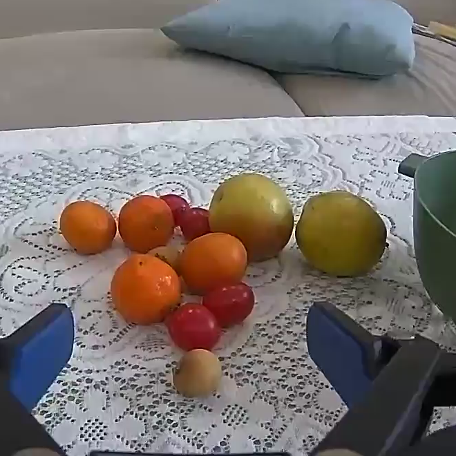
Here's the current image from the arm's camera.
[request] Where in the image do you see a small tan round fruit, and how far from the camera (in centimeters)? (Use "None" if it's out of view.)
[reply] [197, 372], 27.2 cm
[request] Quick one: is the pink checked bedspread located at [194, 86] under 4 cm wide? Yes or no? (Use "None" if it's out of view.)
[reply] None
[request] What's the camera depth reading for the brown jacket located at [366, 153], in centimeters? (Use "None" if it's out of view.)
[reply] None
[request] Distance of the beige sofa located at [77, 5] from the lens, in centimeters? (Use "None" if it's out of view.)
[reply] Around 125.3 cm
